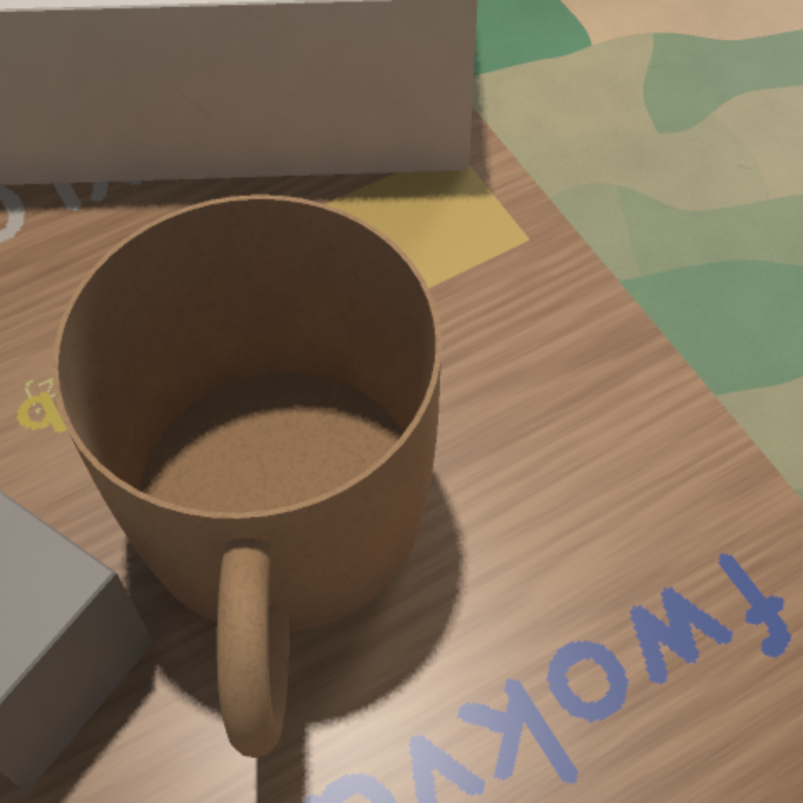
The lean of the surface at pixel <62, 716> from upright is 0 degrees.
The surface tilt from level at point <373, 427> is 0 degrees.
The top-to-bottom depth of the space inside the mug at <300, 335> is 69 mm.
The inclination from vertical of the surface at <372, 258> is 0 degrees.
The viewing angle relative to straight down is 31 degrees.
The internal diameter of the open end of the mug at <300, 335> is 80 mm.
